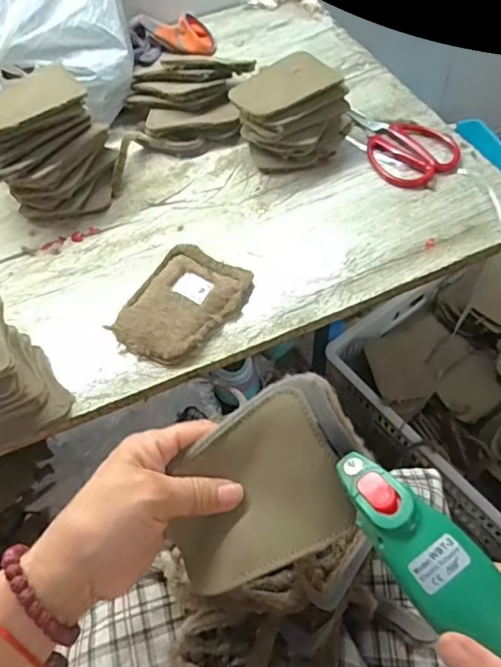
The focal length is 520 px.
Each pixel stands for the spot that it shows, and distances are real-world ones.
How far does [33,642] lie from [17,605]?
23 mm

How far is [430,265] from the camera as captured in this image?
0.525 metres

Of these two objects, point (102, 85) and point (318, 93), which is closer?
point (318, 93)

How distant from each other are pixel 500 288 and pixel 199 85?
0.613 m

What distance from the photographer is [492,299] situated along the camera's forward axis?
0.919 metres

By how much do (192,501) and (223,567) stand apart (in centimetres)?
4.3

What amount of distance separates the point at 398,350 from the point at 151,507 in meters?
0.632

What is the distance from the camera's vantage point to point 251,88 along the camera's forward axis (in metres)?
0.594

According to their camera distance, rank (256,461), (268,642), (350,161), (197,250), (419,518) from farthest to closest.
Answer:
(350,161) → (197,250) → (268,642) → (256,461) → (419,518)

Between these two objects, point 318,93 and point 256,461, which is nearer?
point 256,461

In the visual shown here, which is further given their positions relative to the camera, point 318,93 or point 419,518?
point 318,93

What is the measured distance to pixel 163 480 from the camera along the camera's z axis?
0.943 feet

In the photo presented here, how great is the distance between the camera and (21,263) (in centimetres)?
56.7

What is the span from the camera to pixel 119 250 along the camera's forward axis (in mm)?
567

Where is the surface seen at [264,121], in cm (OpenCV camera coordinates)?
(1.6, -23.3, 57.4)

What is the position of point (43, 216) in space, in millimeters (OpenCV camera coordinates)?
(-232, -130, 585)

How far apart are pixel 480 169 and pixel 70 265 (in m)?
0.475

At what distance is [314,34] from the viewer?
0.804 metres

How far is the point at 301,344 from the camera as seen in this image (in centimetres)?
110.4

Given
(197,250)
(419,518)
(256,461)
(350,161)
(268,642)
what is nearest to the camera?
(419,518)

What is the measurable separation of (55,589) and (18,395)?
0.187 m

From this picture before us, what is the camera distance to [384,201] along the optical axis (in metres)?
0.586

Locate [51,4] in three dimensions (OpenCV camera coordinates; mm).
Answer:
(-235, -388, 618)
